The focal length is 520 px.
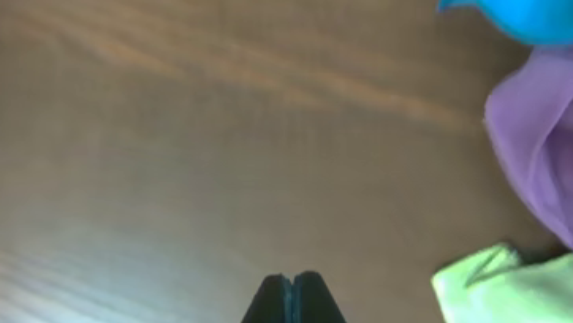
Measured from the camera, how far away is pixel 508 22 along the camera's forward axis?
312 mm

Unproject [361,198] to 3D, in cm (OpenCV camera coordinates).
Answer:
(4.7, 2.3, 32.8)

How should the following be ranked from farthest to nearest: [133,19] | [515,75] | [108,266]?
[133,19]
[108,266]
[515,75]

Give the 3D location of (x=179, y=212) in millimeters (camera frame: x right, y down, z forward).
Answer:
(-69, 33, 333)

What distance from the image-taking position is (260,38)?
0.35 meters

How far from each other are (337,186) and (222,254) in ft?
0.28

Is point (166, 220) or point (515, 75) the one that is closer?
point (515, 75)

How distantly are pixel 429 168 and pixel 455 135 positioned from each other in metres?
0.03

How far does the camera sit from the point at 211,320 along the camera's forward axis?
320 millimetres

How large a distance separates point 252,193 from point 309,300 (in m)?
0.25

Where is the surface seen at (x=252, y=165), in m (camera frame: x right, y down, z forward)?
(-0.022, 0.002, 0.336)

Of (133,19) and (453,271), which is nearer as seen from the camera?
(453,271)

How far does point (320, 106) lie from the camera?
34.1 cm

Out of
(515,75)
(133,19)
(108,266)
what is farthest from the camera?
(133,19)

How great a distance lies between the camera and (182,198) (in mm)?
334

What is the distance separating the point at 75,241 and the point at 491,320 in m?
0.26

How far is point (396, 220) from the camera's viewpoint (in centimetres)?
32.4

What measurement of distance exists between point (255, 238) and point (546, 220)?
0.17 meters

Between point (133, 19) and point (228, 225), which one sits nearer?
point (228, 225)

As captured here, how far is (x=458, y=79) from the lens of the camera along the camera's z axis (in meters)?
0.34

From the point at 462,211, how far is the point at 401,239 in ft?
0.14

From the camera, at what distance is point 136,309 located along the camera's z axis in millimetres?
323

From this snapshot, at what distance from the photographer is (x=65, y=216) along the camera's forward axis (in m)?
0.34
